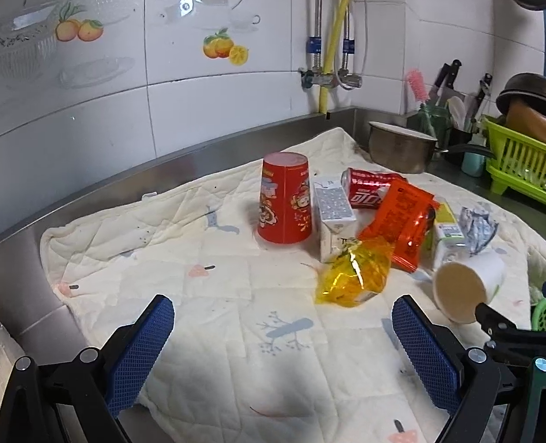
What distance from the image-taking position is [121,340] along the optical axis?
7.6 cm

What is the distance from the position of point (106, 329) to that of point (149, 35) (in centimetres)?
35.8

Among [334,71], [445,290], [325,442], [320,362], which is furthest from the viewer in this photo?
[334,71]

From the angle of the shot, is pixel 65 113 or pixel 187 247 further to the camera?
pixel 187 247

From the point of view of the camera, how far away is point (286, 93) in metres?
0.535

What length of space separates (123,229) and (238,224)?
0.174 metres

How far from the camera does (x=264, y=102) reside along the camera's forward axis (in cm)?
49.4

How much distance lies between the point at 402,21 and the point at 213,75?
58.7cm

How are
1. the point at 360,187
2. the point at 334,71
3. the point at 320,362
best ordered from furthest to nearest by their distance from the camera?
the point at 334,71, the point at 360,187, the point at 320,362

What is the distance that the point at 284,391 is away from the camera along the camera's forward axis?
19.5 cm

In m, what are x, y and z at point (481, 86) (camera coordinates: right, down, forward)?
(0.681, -0.446, 0.612)

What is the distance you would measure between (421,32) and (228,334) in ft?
3.436

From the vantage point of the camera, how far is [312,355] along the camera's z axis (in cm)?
22.5

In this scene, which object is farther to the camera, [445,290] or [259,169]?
[259,169]

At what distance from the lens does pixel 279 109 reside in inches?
21.07

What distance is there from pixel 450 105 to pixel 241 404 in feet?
3.085

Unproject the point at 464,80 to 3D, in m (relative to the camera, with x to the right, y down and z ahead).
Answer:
(0.649, -0.488, 0.666)

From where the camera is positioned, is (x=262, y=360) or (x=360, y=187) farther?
(x=360, y=187)

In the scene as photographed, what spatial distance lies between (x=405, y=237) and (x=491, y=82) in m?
0.809

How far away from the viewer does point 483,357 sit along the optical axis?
5.8 centimetres

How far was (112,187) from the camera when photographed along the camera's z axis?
0.299m

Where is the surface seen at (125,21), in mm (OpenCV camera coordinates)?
(-190, -251, 236)

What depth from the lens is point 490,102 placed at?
0.635 metres
